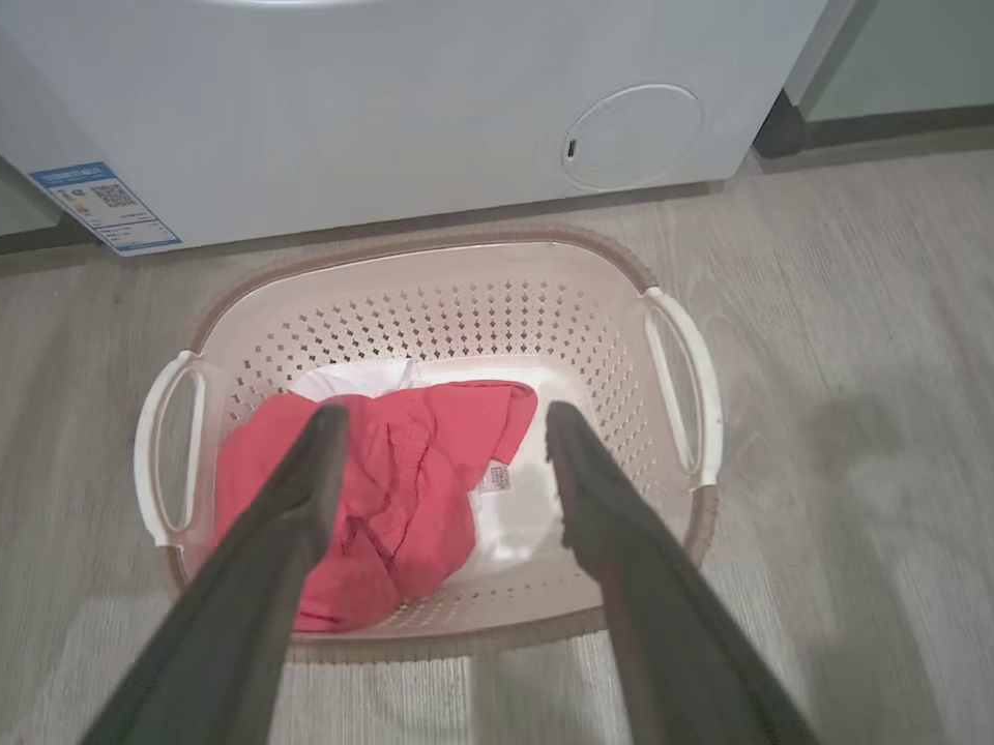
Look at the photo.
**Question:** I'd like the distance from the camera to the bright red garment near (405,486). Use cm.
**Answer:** 33.8

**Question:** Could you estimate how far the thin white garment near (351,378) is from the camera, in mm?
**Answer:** 407

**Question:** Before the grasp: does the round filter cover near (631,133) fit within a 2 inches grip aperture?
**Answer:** Nope

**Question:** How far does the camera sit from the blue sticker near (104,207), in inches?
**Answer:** 16.9

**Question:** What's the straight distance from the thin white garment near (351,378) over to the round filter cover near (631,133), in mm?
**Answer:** 296

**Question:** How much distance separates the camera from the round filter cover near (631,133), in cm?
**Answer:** 40.4

